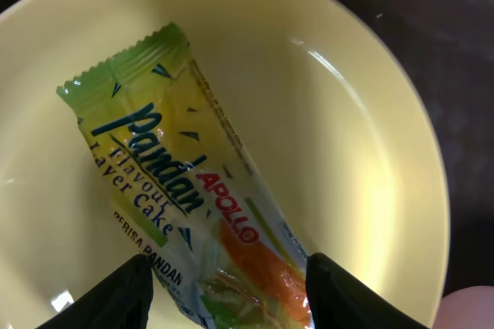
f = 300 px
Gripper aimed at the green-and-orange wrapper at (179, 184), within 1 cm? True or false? False
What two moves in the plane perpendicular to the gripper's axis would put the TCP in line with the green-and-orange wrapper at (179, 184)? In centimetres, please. left 1.4, up 2.5
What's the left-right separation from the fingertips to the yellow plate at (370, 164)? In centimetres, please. right 6.3
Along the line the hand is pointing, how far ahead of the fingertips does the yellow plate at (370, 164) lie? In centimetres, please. 4.4
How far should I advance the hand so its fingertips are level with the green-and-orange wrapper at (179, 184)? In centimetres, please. 1.2
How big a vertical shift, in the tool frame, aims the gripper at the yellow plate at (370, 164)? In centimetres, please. up 1.6
